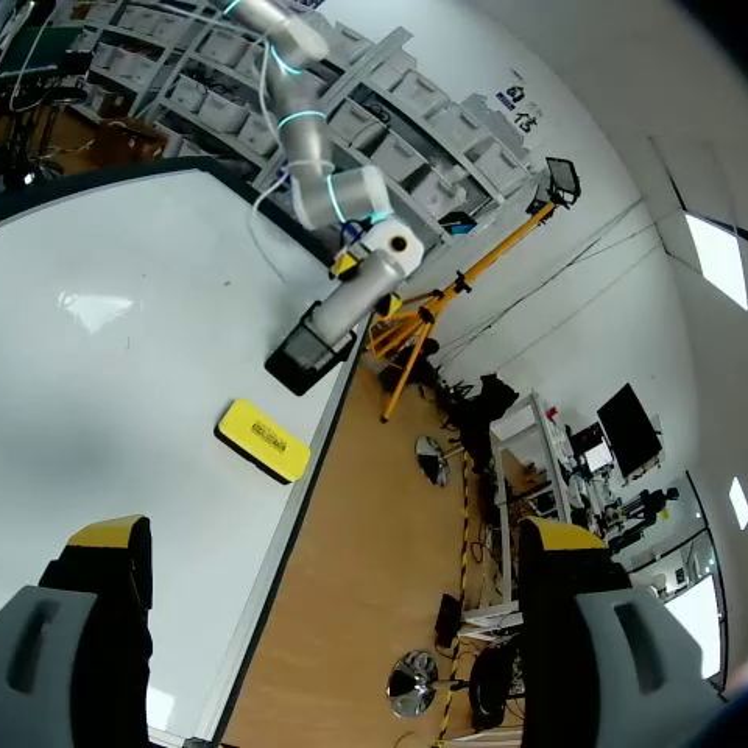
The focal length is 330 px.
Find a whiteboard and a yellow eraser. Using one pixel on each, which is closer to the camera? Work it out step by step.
Whiteboard: at (69, 334), depth ≈ 27.4 cm
Yellow eraser: at (245, 429), depth ≈ 34.8 cm
Compare the depths: 27.4 < 34.8
Closer to the camera: whiteboard
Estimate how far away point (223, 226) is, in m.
0.585
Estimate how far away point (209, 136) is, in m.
1.686
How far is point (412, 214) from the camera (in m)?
2.081
